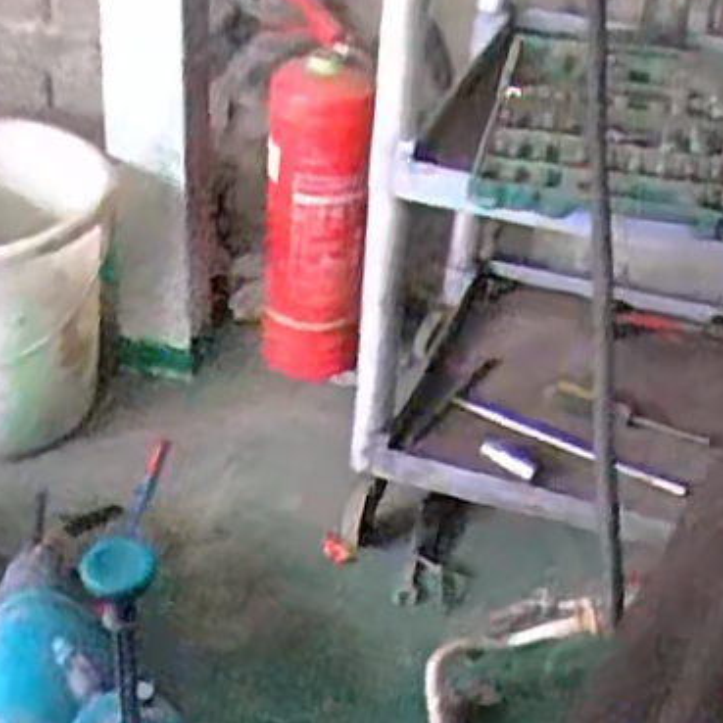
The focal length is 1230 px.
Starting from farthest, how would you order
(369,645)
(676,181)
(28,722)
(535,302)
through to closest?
(535,302) → (369,645) → (676,181) → (28,722)

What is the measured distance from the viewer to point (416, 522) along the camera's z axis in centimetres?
140.2

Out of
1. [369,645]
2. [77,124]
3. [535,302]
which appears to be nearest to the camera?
[369,645]

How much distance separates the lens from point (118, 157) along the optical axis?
56.56 inches

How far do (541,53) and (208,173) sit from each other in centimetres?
47.4

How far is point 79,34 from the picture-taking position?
1575mm

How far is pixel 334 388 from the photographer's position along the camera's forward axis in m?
1.700

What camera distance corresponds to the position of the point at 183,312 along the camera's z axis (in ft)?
5.262

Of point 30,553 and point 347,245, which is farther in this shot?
point 347,245

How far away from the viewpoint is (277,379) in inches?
66.69

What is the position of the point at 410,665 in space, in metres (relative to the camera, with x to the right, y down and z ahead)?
(0.053, 0.330, 1.339)

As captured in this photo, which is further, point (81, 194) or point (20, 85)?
point (20, 85)

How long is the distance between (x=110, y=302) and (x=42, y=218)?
153 millimetres

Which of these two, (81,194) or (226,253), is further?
(226,253)

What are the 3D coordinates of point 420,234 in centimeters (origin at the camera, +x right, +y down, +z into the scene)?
(8.7, -18.9, 183.0)

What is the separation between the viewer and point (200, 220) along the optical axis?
5.764ft

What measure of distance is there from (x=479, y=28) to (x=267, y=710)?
89.1 centimetres

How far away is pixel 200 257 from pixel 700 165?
82.6 cm

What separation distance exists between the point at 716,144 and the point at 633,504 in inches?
15.46

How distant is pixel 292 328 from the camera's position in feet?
5.474

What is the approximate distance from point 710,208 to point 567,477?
0.387m

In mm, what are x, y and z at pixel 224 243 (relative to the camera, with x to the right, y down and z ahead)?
(-201, -172, 1793)

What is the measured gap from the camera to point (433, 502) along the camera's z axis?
1.382m
